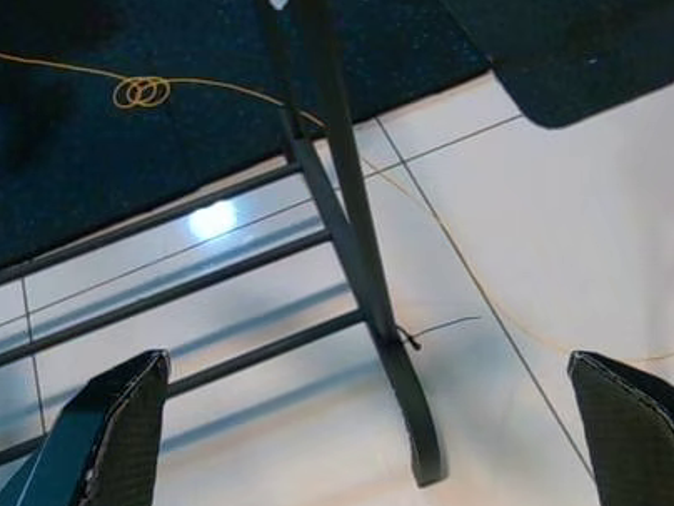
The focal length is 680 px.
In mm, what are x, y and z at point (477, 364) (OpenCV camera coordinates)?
(156, 125, 749)

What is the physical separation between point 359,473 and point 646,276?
1.311 ft

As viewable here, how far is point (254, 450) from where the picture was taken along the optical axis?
0.728m

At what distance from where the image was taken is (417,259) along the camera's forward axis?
0.835 meters

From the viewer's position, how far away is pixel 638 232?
2.680ft

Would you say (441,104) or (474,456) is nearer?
(474,456)

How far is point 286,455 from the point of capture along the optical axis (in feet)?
2.363

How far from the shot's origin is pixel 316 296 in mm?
827

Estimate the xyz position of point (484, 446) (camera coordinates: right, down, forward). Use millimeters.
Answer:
(154, 202, 698)

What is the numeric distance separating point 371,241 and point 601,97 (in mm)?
588

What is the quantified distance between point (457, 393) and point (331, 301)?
7.45 inches

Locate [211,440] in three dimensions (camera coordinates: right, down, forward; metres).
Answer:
(-0.141, 0.209, 0.741)

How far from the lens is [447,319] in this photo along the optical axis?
783mm

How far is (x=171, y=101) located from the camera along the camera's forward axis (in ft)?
3.420

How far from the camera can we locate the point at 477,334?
76.9 cm

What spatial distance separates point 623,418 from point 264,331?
0.727 meters

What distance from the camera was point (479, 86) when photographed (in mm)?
982

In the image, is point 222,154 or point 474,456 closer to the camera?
point 474,456

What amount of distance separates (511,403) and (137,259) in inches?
20.15

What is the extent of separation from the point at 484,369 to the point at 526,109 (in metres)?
0.393
